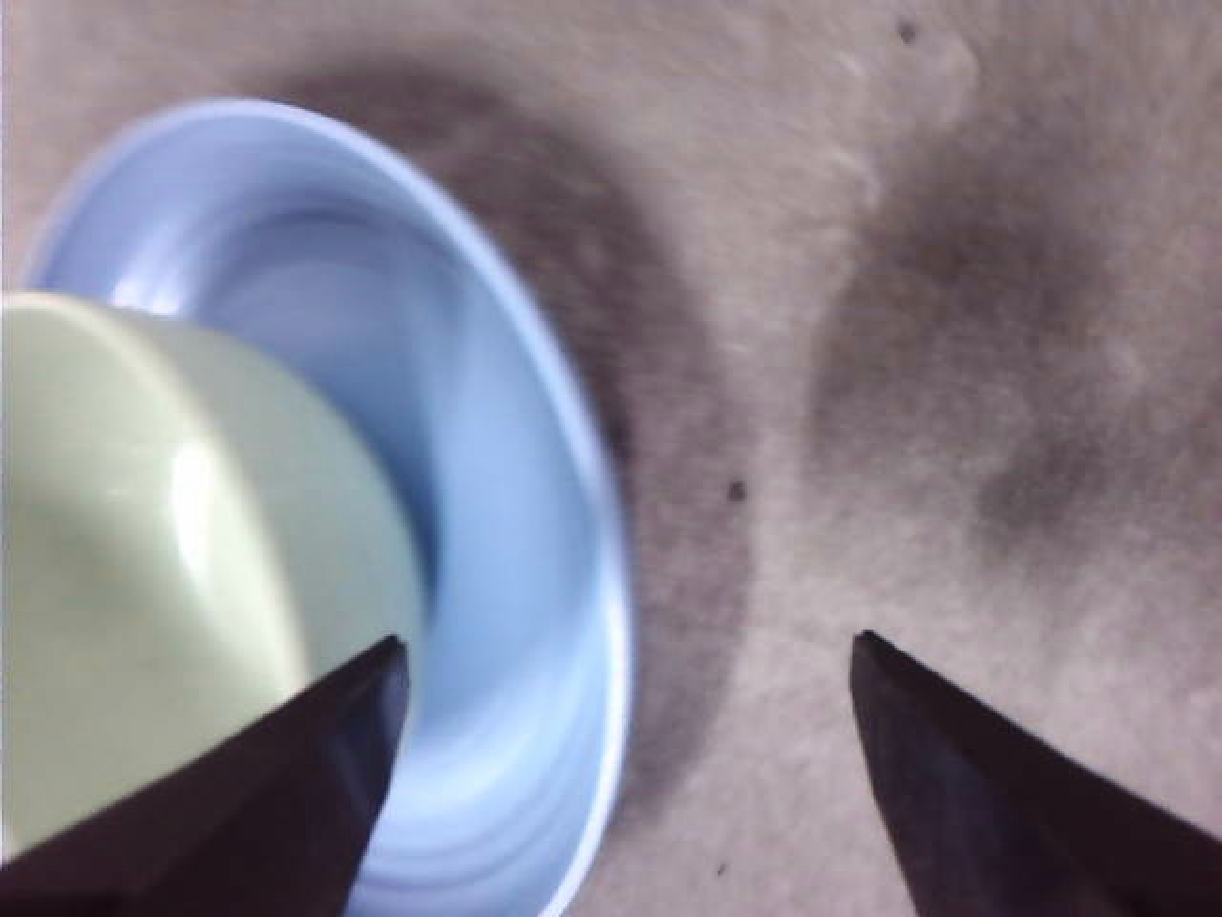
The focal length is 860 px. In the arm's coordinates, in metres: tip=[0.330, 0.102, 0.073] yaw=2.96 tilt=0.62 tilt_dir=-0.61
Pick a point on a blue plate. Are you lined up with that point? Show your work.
Blue plate: at (256, 220)
Going straight down, the gripper lands at: (760, 590)
Gap right in the picture: about -0.120 m
Gap up in the picture: about 0.073 m
Picture right, in the arm's axes = (cos(yaw), sin(yaw)) = (cos(2.96), sin(2.96)) = (-0.984, 0.181)
Picture up, in the arm's axes = (-sin(yaw), cos(yaw)) = (-0.181, -0.984)
Move = gap right * picture right + gap up * picture up = -0.120 * (-0.984, 0.181) + 0.073 * (-0.181, -0.984) = (0.105, -0.094) m
Goal = tip + move = (0.330, 0.102) + (0.105, -0.094) = (0.435, 0.008) m
Distance to move = sqrt(0.105^2 + (-0.094)^2) = 0.141 m
Lined up (within 0.02 m)? 0.141 >= 0.02, so no
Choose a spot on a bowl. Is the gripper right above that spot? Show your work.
Bowl: at (210, 545)
Going straight down, the gripper lands at: (760, 590)
Gap right in the picture: about -0.147 m
Gap up in the picture: about -0.009 m (measured in the arm's xy plane; from this camera angle, the point appears above the landing spot)
Picture right, in the arm's axes = (cos(yaw), sin(yaw)) = (cos(2.96), sin(2.96)) = (-0.984, 0.181)
Picture up, in the arm's axes = (-sin(yaw), cos(yaw)) = (-0.181, -0.984)
Move = gap right * picture right + gap up * picture up = -0.147 * (-0.984, 0.181) + (-0.009) * (-0.181, -0.984) = (0.146, -0.018) m
Goal = tip + move = (0.330, 0.102) + (0.146, -0.018) = (0.476, 0.084) m
Distance to move = sqrt(0.146^2 + (-0.018)^2) = 0.147 m
Lined up (within 0.02 m)? 0.147 >= 0.02, so no
